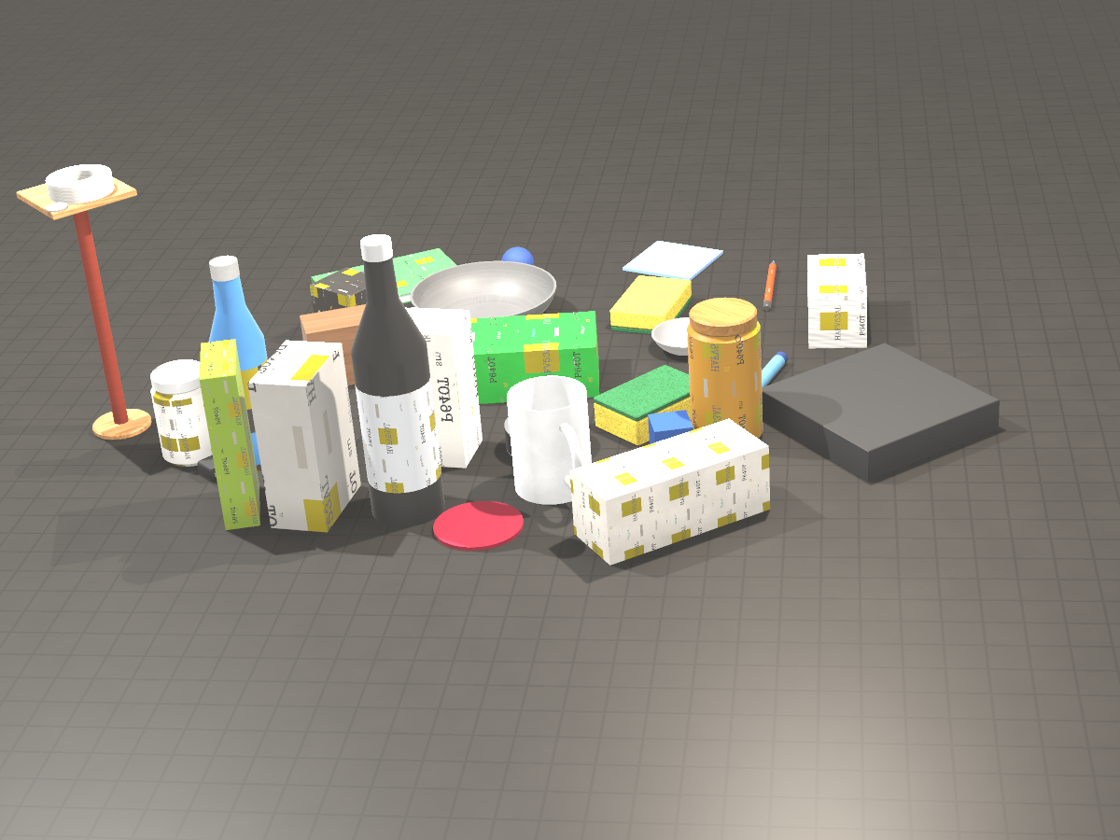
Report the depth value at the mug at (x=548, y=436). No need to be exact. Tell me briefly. Close to 2.0 m.
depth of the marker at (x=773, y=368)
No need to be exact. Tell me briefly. Somewhere near 2.2 m.
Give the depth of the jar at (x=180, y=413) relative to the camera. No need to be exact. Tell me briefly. It's roughly 2.1 m from the lens.
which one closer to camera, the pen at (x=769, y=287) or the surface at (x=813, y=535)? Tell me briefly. That's the surface at (x=813, y=535).
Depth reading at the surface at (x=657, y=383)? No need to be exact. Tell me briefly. Somewhere near 2.2 m.
